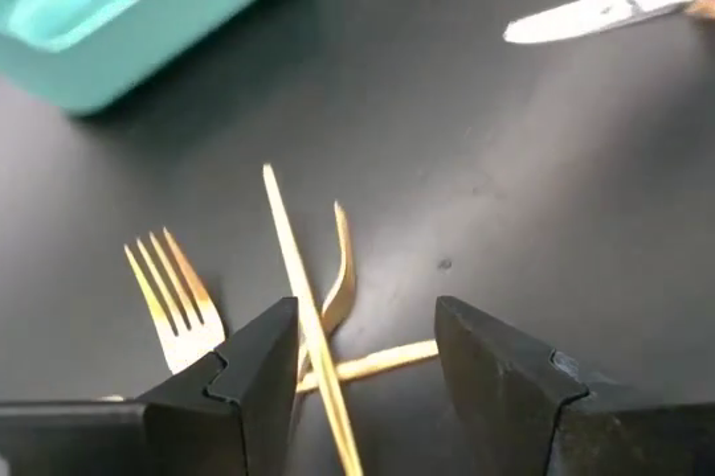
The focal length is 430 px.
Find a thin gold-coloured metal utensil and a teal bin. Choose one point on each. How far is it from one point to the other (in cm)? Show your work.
Thin gold-coloured metal utensil: at (187, 341), depth ≈ 18.5 cm
Teal bin: at (76, 48), depth ≈ 19.4 cm
Difference in the image plane ≈ 14.2 cm
Depth difference = 19.4 - 18.5 = 0.9 cm
Straight-line distance = √(difference in the image plane² + depth difference²) = √(14.2² + 0.9²) = 14.2 cm
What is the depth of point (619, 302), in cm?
16.8
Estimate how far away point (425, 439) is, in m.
0.163
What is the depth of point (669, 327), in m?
0.162
